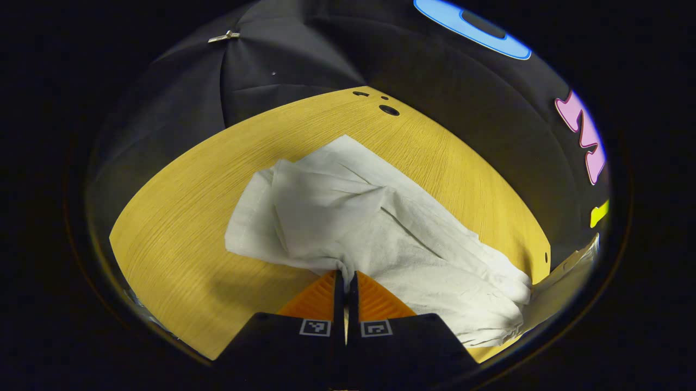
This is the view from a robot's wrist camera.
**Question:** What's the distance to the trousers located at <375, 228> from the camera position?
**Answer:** About 17.0 cm.

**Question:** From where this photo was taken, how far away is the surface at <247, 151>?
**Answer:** About 19.6 cm.

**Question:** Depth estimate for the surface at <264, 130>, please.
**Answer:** About 22.8 cm.

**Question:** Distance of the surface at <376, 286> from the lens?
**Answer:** About 11.0 cm.

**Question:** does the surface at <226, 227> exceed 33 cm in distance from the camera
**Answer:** Nope.

